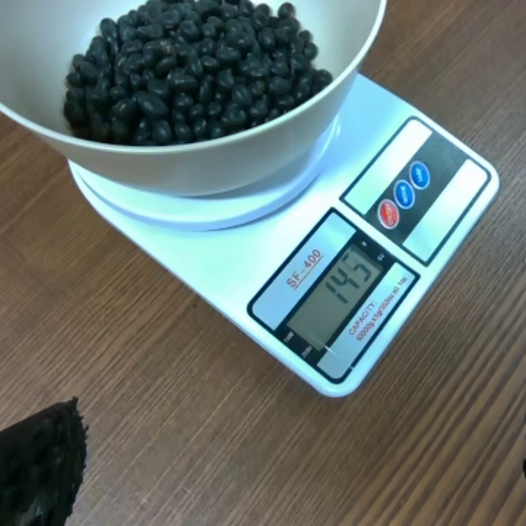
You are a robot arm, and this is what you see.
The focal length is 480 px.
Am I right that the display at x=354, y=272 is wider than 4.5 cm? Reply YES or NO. NO
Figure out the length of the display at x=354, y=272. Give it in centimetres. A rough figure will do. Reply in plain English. It comes to about 5 cm.
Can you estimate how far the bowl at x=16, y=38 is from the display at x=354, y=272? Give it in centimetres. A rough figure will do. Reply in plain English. Looks like 18 cm.
